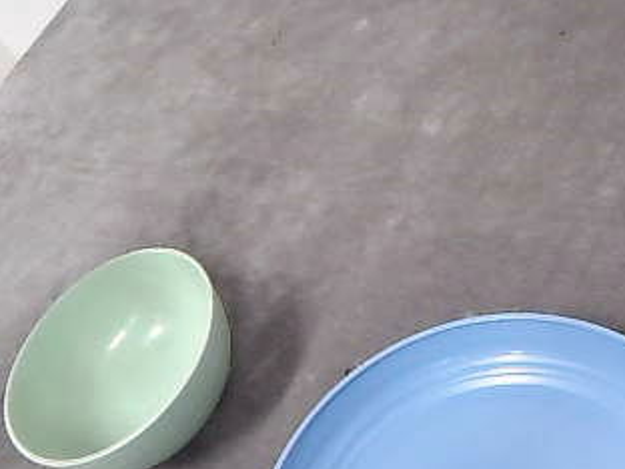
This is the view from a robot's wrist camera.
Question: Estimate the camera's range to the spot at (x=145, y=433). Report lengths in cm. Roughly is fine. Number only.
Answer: 43

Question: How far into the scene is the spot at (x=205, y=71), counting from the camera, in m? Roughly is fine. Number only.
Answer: 0.71

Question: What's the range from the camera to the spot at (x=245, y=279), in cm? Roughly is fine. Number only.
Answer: 54

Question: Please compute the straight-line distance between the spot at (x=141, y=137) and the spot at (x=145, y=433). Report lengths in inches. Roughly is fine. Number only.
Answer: 13

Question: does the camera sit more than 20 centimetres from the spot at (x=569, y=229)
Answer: yes

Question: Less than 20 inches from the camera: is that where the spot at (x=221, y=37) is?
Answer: no

